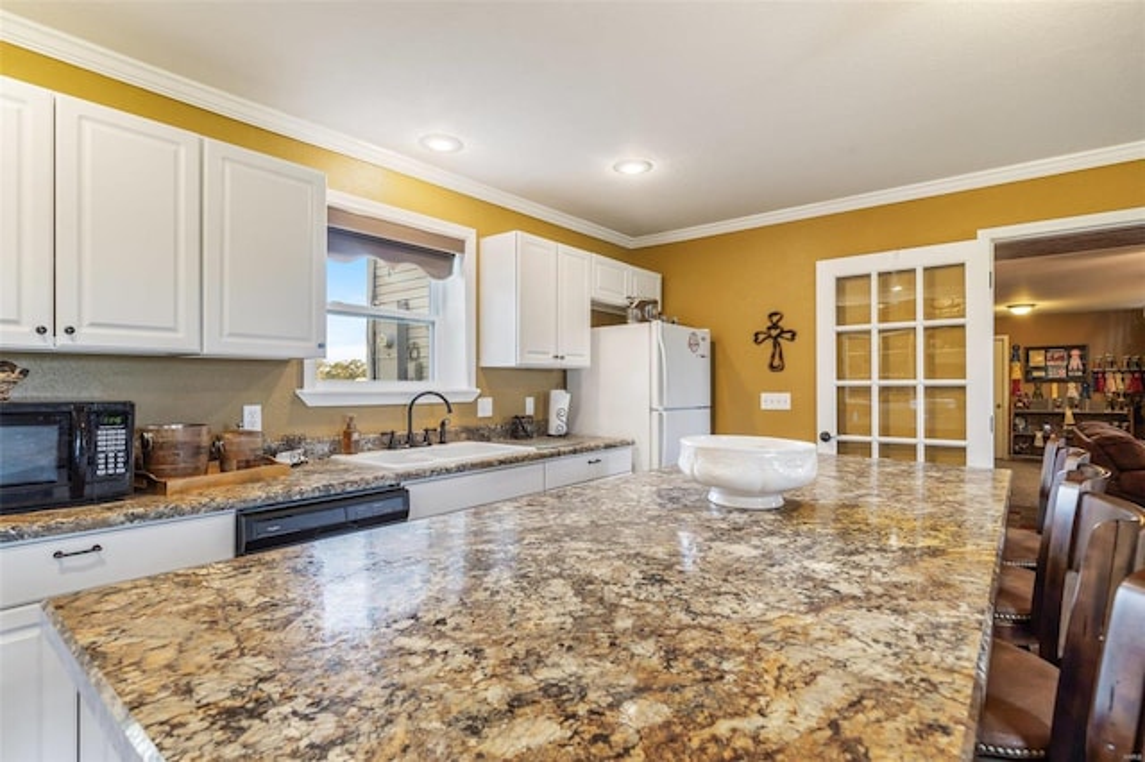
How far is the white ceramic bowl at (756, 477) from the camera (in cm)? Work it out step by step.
Opposite edges: (677, 465), (817, 472)
Actual size ≈ 33.2 cm
Size in the image = sqrt((817 - 677)^2 + (472 - 465)^2) = 140 px
Focal length ≈ 580 px
Distance = focal length * actual size / size in the image = 580 * 33.2 / 140 = 137.5 cm
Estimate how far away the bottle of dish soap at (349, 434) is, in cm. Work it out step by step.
Opposite edges: (349, 415), (349, 454)
Actual size ≈ 18.6 cm
Size in the image = 454 - 415 = 39 px
Distance = focal length * actual size / size in the image = 580 * 18.6 / 39 = 276.6 cm
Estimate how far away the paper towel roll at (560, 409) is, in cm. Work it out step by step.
Opposite edges: (560, 389), (557, 436)
Actual size ≈ 31.4 cm
Size in the image = sqrt((560 - 557)^2 + (436 - 389)^2) = 47 px
Distance = focal length * actual size / size in the image = 580 * 31.4 / 47 = 387.5 cm
